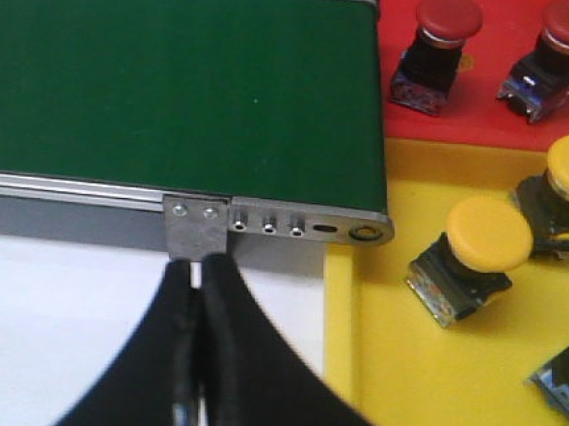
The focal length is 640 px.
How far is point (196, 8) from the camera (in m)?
0.398
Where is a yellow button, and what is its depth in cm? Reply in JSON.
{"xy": [486, 231], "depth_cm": 29.5}
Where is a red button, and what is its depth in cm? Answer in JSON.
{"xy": [449, 15], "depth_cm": 37.8}
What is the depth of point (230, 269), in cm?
10.7
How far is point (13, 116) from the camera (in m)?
0.350
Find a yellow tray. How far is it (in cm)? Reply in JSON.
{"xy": [449, 391], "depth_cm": 32.5}
